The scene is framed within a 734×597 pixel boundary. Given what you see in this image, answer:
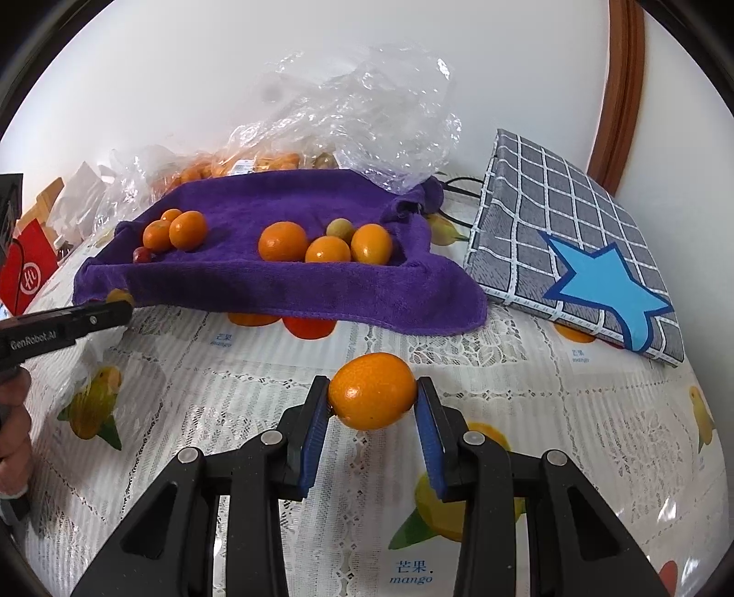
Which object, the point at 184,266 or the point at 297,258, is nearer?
the point at 184,266

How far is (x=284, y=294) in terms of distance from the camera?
0.173m

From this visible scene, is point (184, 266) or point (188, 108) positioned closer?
point (184, 266)

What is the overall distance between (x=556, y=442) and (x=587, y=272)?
0.535 feet

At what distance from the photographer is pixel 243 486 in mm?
56

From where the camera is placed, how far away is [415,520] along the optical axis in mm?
96

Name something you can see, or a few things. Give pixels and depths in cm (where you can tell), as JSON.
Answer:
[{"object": "orange kumquat", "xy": [373, 389], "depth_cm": 10.2}, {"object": "red box", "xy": [28, 271]}, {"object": "blue star", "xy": [608, 281], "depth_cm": 19.0}, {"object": "tablecloth", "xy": [505, 413], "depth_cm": 13.6}]

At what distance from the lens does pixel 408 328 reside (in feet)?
0.569

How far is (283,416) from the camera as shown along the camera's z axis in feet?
0.301

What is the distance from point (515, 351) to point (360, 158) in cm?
28.1

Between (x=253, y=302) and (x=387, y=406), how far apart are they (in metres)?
0.122

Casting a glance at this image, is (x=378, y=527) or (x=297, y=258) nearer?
(x=378, y=527)

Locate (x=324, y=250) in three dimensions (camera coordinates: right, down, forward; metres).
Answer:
(-0.033, -0.042, 0.190)

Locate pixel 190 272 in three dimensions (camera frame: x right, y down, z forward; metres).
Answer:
(-0.125, -0.027, 0.165)

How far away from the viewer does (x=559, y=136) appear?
36.6 cm

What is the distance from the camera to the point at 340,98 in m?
0.339

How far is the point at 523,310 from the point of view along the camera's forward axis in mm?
188

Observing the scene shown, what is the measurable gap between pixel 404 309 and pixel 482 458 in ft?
0.357
